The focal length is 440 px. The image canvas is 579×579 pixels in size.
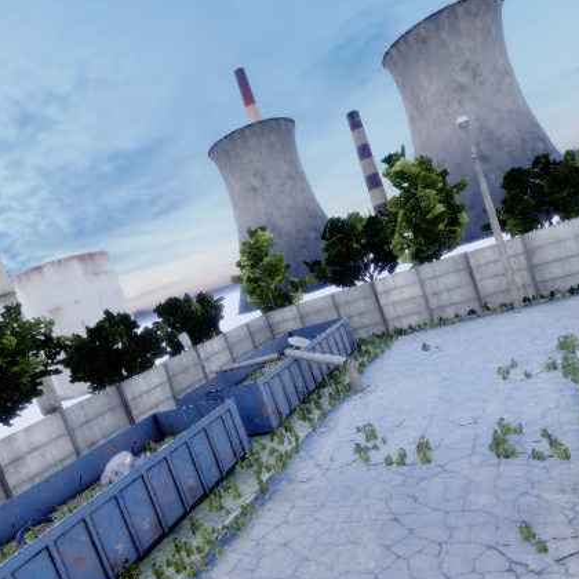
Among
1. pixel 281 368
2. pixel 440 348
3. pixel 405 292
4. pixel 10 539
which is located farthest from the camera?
pixel 405 292

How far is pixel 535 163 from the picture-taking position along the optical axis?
2972cm

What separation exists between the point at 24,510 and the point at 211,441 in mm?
6034

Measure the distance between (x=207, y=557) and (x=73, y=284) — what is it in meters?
51.6

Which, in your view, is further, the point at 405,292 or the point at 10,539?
the point at 405,292

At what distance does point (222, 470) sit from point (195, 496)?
1.51m

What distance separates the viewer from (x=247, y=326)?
30.7 metres

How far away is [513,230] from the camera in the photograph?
29775mm

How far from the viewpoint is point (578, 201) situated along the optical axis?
28018 mm

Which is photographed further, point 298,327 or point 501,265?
point 298,327

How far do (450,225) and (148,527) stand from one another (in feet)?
82.0

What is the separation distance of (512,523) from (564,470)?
2110 mm

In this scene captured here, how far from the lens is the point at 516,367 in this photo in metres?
16.4

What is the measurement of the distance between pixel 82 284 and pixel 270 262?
32216 mm

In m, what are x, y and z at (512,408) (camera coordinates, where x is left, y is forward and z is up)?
(-6.58, 13.30, -3.62)

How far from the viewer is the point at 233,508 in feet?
40.6

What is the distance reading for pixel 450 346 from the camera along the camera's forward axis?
22034 mm

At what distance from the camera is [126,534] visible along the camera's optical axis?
35.0ft

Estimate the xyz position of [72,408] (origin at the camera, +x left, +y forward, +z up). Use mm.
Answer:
(9196, 17685, -5093)

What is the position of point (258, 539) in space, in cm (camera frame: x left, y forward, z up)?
(78, 1038, -624)

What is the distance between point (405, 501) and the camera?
10183mm

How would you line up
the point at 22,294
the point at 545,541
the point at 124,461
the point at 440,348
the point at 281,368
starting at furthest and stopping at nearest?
the point at 22,294 → the point at 440,348 → the point at 281,368 → the point at 124,461 → the point at 545,541

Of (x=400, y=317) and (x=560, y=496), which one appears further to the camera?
(x=400, y=317)
